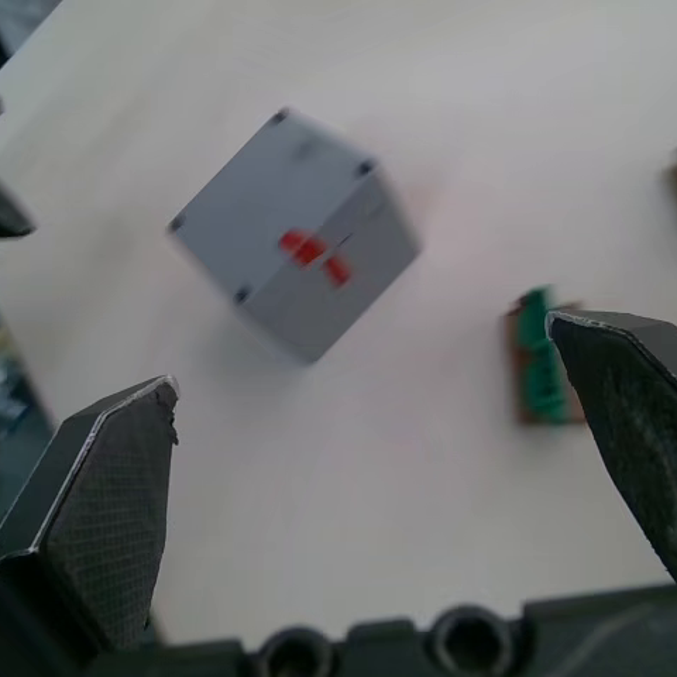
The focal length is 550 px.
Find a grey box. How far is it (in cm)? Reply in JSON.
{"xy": [296, 196], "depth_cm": 21.1}
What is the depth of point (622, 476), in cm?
8.3
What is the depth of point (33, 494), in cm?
6.7
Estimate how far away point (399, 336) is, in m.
0.229
